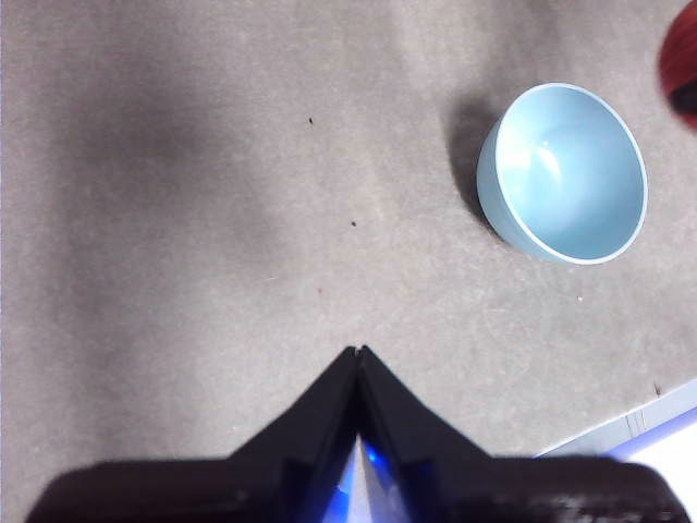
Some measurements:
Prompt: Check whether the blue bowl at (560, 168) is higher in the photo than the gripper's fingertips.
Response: Yes.

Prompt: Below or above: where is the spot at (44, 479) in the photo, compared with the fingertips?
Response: Below.

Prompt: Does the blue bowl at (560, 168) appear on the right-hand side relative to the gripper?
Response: Yes.

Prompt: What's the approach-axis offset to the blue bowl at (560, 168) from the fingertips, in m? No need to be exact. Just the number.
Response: 0.27

